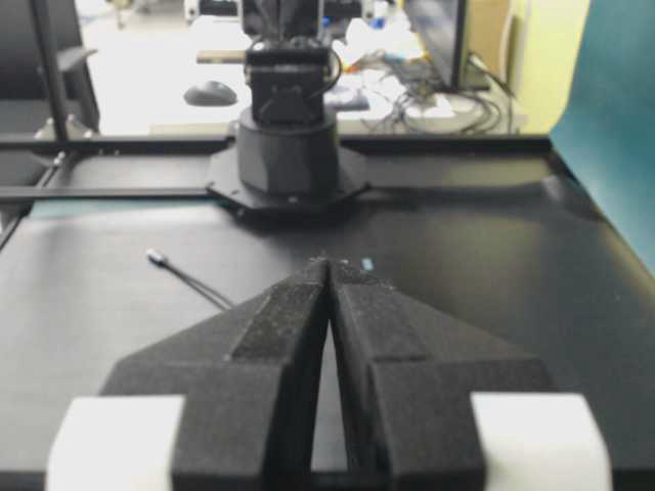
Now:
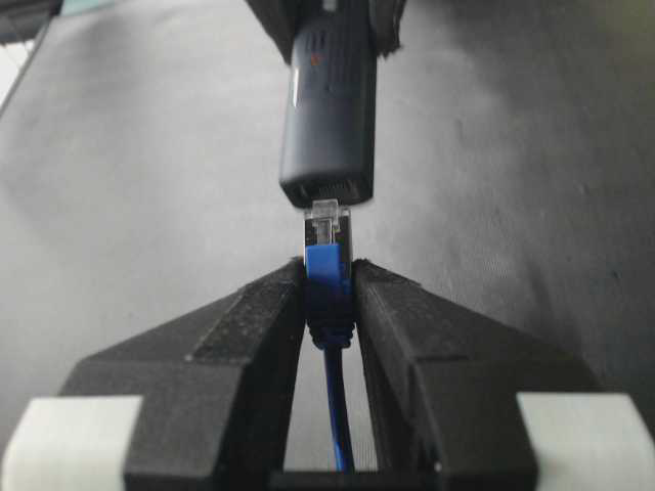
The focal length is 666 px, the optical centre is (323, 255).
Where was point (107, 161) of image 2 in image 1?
[57, 318]
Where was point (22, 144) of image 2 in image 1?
out of view
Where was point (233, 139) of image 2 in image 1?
[144, 318]
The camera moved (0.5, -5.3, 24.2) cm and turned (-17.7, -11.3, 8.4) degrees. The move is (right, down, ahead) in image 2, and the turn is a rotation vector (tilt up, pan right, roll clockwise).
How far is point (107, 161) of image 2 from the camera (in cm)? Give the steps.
In image 1: (57, 318)
Lens distortion: small
With the camera's turn undone = (57, 318) rotated by (17.7, 11.3, -8.4) degrees = (195, 140)
Shift in x = 195 - 107 = 88 px
Pixels from centre = 195 - 323 = -128 px
Depth = (focal length * move right - pixels from centre * move ahead) / shift = (666 * 0.5 - (-128) * 24.2) / 88 = (333 - (-3097.6)) / 88 = 3430.6 / 88 = 39.0 cm
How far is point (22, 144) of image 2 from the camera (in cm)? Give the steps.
In image 1: out of view, so can't triangulate
Depth by eye ~ 42.4 cm
